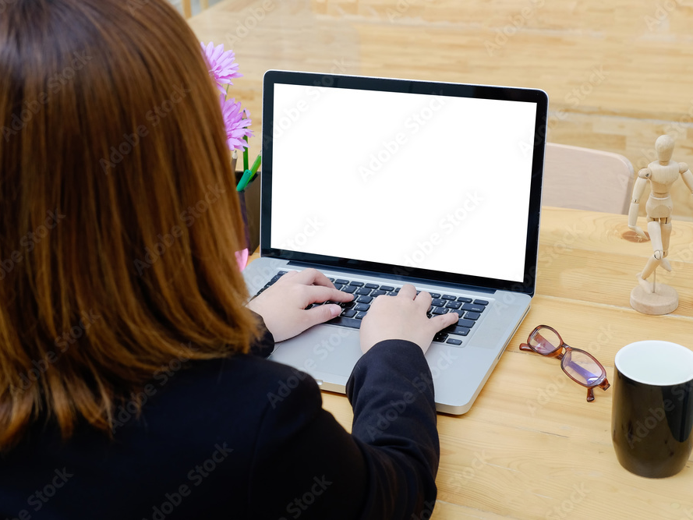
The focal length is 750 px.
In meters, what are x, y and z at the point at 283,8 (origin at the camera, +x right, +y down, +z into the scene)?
(-0.32, -1.28, 3.78)

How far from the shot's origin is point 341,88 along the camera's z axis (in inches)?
40.9

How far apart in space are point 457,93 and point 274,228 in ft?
1.12

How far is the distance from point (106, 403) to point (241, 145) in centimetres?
51

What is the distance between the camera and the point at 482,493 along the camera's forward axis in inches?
28.1

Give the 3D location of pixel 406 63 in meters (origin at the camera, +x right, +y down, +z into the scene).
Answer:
(0.27, -0.90, 3.41)

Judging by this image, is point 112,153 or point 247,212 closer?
point 112,153

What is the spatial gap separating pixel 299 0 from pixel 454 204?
296cm

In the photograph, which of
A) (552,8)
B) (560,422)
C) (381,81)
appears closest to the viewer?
(560,422)

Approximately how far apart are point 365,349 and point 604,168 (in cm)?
80

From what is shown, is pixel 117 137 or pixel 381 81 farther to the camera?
pixel 381 81

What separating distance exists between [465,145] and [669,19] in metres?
2.37

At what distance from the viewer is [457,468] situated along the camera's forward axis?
0.74m

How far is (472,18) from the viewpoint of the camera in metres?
3.32

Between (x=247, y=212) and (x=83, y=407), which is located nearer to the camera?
(x=83, y=407)

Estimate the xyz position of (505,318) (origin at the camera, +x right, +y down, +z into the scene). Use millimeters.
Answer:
(205, 75, 961)

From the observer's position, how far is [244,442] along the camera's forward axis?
0.51 meters

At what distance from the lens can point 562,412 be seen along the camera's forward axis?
0.81 m

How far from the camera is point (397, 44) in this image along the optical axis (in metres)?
3.45

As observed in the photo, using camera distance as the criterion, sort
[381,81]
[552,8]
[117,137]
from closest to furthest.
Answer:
[117,137] → [381,81] → [552,8]

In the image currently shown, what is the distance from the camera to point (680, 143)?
110 inches

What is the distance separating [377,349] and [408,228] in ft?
0.95

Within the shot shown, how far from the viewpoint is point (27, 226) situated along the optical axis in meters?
0.49
